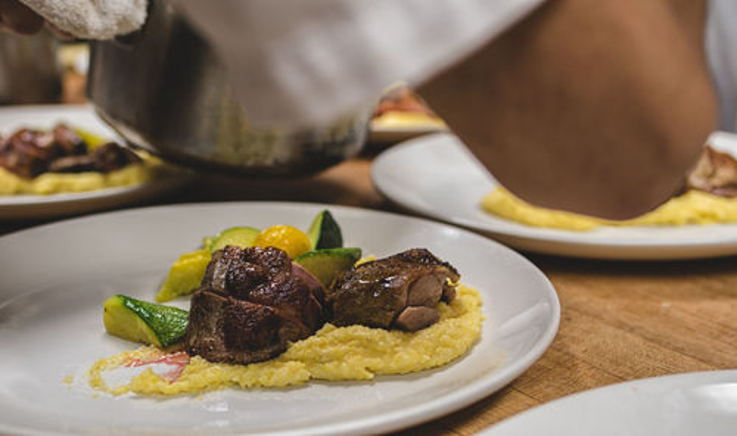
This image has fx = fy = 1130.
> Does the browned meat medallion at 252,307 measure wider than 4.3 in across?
no
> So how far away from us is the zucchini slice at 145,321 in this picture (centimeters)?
48.9 cm
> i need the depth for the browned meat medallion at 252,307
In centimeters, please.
47.5 cm
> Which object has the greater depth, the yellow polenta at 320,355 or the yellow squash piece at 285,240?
the yellow squash piece
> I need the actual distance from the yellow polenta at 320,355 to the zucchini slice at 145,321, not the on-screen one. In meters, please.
0.082 m
